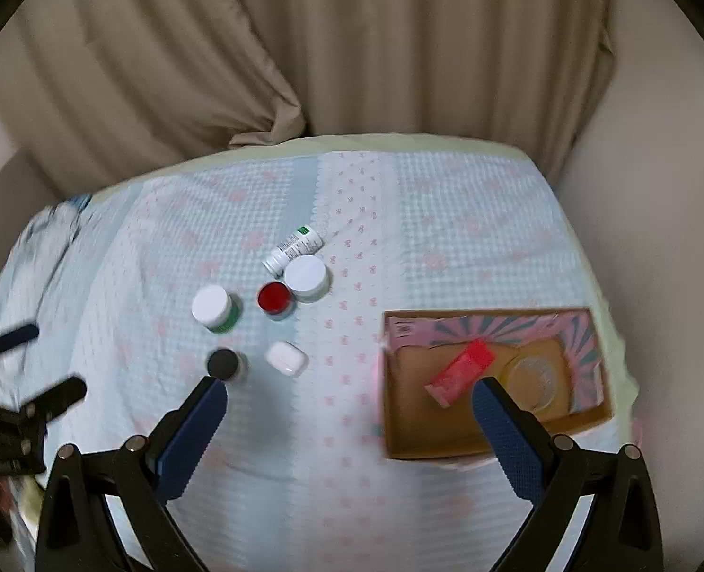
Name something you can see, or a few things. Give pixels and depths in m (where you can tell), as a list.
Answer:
- cardboard box (406, 440): 0.333 m
- red carton (460, 374): 0.336 m
- tape roll (536, 381): 0.350 m
- wall (655, 187)

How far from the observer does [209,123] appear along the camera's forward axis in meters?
0.679

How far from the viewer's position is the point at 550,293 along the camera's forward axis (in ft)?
1.370

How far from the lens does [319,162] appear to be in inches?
24.59

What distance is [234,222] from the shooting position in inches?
21.88

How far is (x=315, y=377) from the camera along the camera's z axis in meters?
0.392

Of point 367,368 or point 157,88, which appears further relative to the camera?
point 157,88

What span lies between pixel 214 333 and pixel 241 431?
167 mm

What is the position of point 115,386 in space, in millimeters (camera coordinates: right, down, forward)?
(-438, 183, 379)

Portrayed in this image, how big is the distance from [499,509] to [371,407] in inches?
9.35

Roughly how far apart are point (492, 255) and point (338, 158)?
400 millimetres

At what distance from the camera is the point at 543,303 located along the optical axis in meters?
0.410

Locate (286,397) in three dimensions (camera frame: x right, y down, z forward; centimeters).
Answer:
(-9.1, 15.5, 37.8)

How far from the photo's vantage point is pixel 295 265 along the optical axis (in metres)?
0.447

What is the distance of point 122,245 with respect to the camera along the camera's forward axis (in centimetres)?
56.1

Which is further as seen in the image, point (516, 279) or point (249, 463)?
point (516, 279)

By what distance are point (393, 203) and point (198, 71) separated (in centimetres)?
62.8
